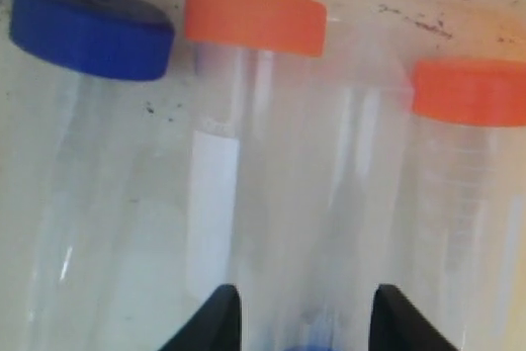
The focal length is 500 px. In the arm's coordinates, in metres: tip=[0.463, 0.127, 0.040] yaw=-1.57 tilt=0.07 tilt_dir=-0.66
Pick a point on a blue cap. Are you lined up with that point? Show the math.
Blue cap: pixel (85, 27)
Spot straight below the gripper: (303, 259)
Error right in the picture: about -0.048 m
Error up in the picture: about 0.067 m
Picture right, in the arm's axes = (cos(yaw), sin(yaw)) = (cos(-1.57), sin(-1.57)) = (0.001, -1.000)
Picture up, in the arm's axes = (-sin(yaw), cos(yaw)) = (1.000, 0.001)
Move = error right * picture right + error up * picture up = -0.048 * (0.001, -1.000) + 0.067 * (1.000, 0.001) = (0.067, 0.048) m
New position = tip + move = (0.463, 0.127) + (0.067, 0.048) = (0.530, 0.175) m
Length of the move = sqrt(0.067^2 + 0.048^2) = 0.082 m
Lined up (within 0.02 m)? 0.082 >= 0.02, so no
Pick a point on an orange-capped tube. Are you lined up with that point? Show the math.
Orange-capped tube: pixel (478, 106)
Spot straight below the gripper: (303, 259)
Error right in the picture: about 0.041 m
Error up in the picture: about 0.050 m
Picture right, in the arm's axes = (cos(yaw), sin(yaw)) = (cos(-1.57), sin(-1.57)) = (0.001, -1.000)
Picture up, in the arm's axes = (-sin(yaw), cos(yaw)) = (1.000, 0.001)
Move = error right * picture right + error up * picture up = 0.041 * (0.001, -1.000) + 0.050 * (1.000, 0.001) = (0.050, -0.041) m
New position = tip + move = (0.463, 0.127) + (0.050, -0.041) = (0.513, 0.086) m
Length of the move = sqrt(0.050^2 + (-0.041)^2) = 0.065 m
Lined up (within 0.02 m)? 0.065 >= 0.02, so no
